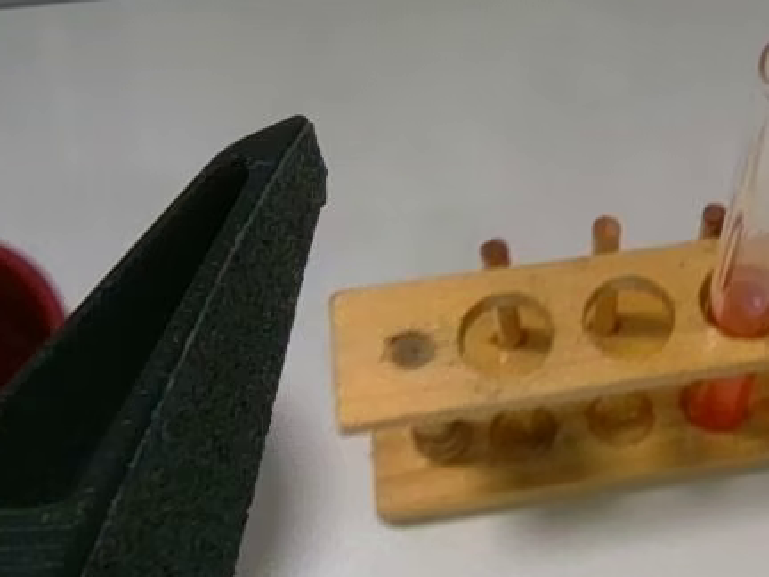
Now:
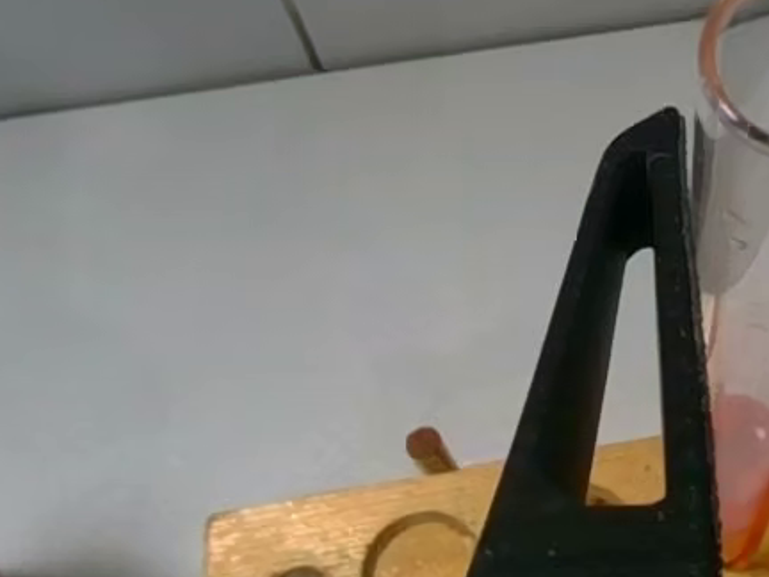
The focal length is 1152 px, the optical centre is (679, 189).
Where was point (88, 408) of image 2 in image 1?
hidden
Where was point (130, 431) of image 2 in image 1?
hidden
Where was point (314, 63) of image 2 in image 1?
out of view
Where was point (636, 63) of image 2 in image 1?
out of view
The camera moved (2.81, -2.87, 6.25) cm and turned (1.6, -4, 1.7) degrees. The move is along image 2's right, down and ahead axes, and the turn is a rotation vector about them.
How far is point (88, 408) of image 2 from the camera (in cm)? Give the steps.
Same point in image 1: hidden, so can't triangulate
Depth ≈ 33.5 cm
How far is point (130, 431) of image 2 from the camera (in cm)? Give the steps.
Same point in image 1: hidden, so can't triangulate
Depth ≈ 33.1 cm
